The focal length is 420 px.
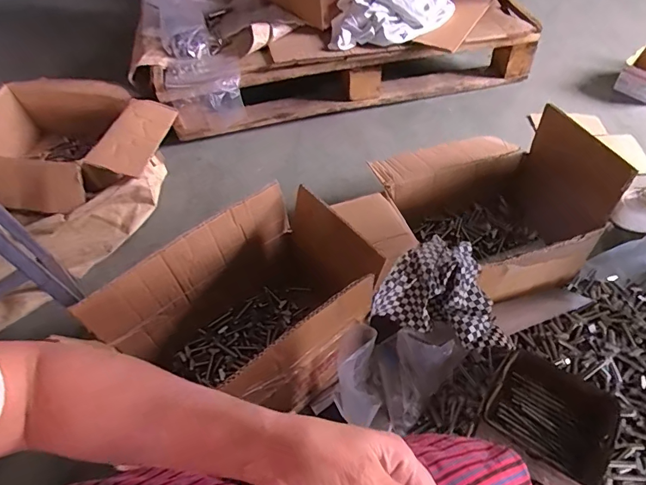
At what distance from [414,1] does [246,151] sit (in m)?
0.62

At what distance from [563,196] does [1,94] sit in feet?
4.45

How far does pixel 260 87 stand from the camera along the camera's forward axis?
1.16m

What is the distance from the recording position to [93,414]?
297 millimetres

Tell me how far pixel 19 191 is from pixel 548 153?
1.14 meters

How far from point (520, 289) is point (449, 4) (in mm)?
913

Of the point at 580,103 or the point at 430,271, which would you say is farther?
the point at 580,103

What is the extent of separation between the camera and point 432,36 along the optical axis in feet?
3.83

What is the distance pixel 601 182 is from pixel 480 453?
1.858 feet

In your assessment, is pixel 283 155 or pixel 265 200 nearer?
pixel 265 200

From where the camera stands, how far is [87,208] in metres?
0.99

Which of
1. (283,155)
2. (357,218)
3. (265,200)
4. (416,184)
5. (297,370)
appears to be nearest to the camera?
(297,370)

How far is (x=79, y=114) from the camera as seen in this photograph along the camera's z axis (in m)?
1.14

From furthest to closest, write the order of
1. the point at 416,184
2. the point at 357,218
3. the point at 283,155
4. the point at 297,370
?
the point at 283,155, the point at 416,184, the point at 357,218, the point at 297,370

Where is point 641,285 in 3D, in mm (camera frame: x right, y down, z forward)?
(674, 92, 821)

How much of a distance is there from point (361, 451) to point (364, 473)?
1.4 centimetres

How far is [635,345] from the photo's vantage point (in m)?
0.67

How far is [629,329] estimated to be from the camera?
2.249ft

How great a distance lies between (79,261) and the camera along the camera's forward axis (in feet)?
3.22

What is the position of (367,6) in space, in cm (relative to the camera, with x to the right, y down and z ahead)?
(12.6, -65.3, 114.6)

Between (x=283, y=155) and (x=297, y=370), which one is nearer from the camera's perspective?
(x=297, y=370)

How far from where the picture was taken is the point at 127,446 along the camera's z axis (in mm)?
290

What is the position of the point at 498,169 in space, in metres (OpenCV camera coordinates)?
(0.381, -0.159, 0.872)
